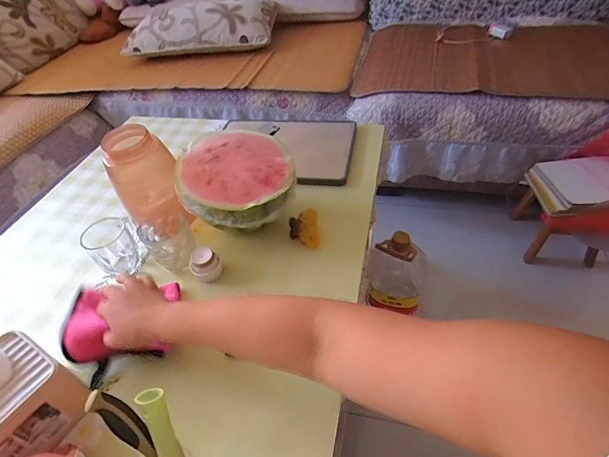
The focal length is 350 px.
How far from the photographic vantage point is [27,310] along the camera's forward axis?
24.16 inches

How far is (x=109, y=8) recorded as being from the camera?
184.8 centimetres

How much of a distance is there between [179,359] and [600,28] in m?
2.106

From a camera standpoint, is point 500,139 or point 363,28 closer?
point 500,139

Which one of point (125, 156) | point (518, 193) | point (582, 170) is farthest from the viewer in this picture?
point (518, 193)

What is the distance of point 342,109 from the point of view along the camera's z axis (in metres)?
1.262

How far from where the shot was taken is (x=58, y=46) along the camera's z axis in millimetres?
1735

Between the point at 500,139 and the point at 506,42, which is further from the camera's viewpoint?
the point at 506,42

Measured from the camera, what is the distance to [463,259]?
1.442 m

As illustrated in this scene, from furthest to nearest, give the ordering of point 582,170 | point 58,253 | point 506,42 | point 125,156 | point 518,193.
point 506,42
point 518,193
point 582,170
point 58,253
point 125,156

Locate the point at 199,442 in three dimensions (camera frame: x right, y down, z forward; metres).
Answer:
(-0.128, 0.263, 0.434)

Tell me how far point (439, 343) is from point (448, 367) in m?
0.022

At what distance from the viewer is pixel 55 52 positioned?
1724 mm

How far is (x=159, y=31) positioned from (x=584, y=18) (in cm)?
183.7

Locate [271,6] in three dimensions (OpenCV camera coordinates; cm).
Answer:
(-14.9, -98.5, 157.4)

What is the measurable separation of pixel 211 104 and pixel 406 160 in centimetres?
74.4

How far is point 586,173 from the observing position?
1.095m

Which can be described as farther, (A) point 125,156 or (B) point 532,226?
(B) point 532,226

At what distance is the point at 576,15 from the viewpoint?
62.61 inches

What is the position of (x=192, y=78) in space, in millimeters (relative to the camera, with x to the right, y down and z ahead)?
(-550, -736, 1732)

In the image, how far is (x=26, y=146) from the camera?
1.215m

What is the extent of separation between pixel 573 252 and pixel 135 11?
7.318ft

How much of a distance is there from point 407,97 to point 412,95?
0.056 feet
